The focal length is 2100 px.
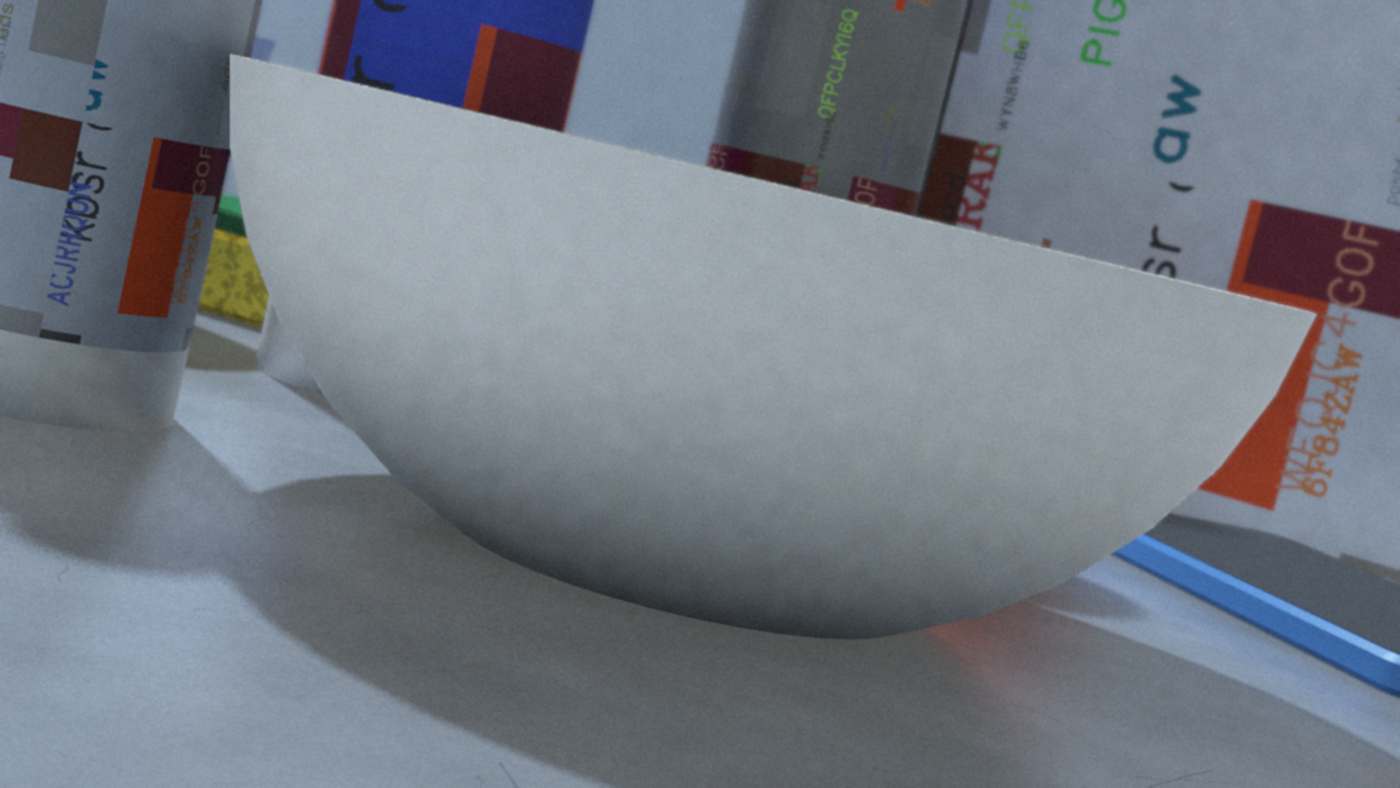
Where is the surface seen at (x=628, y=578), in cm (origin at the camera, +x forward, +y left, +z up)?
(32.7, 1.1, -2.9)

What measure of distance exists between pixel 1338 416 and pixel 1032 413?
1.152 ft

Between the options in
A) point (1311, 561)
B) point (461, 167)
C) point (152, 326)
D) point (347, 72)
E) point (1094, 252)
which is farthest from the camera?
point (1094, 252)

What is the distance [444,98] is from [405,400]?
17.0 cm

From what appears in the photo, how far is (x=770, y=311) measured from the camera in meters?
0.283

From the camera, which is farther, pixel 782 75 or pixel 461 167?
pixel 782 75

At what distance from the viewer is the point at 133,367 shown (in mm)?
378

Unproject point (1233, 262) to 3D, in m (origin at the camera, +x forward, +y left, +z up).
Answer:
(0.637, -0.162, 0.040)

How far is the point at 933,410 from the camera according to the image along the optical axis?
0.957 feet

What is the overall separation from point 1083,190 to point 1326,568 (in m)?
0.174

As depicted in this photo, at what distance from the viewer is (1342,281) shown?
619 millimetres

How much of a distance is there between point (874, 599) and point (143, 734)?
136mm

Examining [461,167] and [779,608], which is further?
[779,608]

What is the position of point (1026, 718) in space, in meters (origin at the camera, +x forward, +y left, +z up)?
(0.324, -0.050, -0.050)

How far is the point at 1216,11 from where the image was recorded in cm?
64.3

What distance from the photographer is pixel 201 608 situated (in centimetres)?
27.4

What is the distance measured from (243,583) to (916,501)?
0.315 ft

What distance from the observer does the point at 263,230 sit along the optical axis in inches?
13.09

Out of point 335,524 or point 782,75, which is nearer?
point 335,524

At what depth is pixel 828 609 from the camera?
0.327m

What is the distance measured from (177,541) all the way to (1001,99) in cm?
42.9

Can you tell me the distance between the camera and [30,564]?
27.5 cm

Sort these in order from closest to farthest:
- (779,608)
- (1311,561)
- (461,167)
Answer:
(461,167)
(779,608)
(1311,561)
